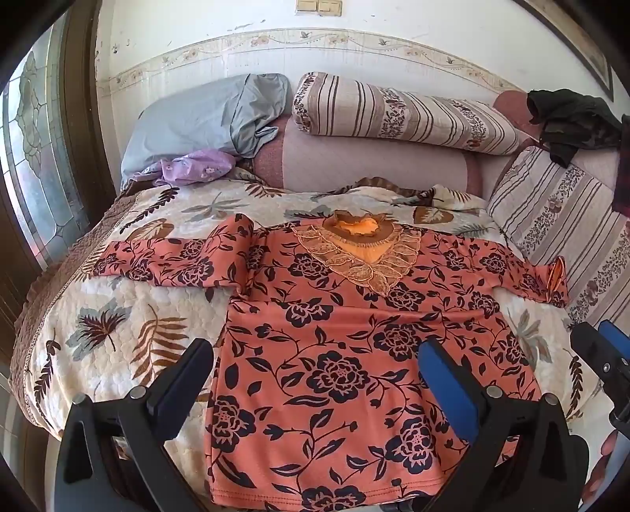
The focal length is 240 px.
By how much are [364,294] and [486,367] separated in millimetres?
238

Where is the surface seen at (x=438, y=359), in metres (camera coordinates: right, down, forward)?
(0.053, 0.038, 0.089)

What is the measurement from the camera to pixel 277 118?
70.1cm

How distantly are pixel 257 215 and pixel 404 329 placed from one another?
0.415 metres

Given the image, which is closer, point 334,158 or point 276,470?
point 276,470

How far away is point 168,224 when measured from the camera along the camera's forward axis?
20.34 inches

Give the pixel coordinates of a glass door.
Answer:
[35, 157]

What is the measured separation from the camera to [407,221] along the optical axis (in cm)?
58.2

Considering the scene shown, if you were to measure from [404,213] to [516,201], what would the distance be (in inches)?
15.76

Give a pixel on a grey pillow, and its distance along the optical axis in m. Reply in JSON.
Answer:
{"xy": [205, 117], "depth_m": 0.628}

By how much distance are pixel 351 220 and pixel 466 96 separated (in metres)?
0.871

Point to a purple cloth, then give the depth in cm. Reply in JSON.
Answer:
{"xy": [193, 167], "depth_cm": 58.0}

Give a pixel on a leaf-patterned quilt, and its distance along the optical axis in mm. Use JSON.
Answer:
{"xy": [117, 327], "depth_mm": 291}

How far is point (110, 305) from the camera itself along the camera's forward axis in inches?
12.59

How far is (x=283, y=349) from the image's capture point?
0.297 metres

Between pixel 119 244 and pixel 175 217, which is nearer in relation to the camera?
pixel 119 244

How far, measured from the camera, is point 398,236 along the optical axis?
20.12 inches

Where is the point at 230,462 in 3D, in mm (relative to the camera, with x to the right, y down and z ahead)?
(-89, 205, 186)

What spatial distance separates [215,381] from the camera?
10.03 inches

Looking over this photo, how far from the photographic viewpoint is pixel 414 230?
0.529 meters

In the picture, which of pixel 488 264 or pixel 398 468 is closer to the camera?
pixel 398 468
